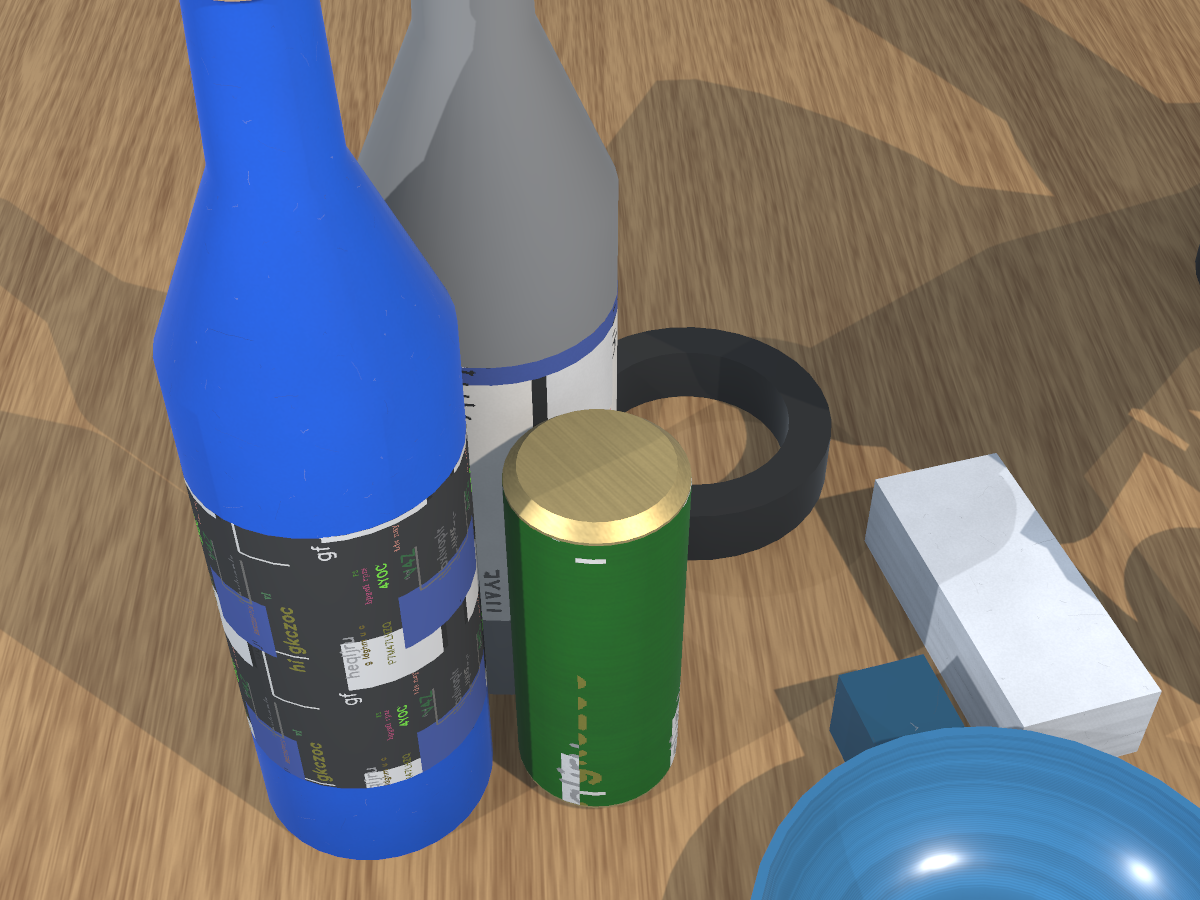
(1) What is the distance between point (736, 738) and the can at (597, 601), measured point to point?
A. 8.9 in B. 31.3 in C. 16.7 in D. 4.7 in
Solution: D. 4.7 in
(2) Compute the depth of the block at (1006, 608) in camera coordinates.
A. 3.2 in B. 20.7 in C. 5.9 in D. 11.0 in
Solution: B. 20.7 in
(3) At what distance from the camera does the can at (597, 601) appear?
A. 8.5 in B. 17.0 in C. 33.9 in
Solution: B. 17.0 in
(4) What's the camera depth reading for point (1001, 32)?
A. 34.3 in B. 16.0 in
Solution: A. 34.3 in
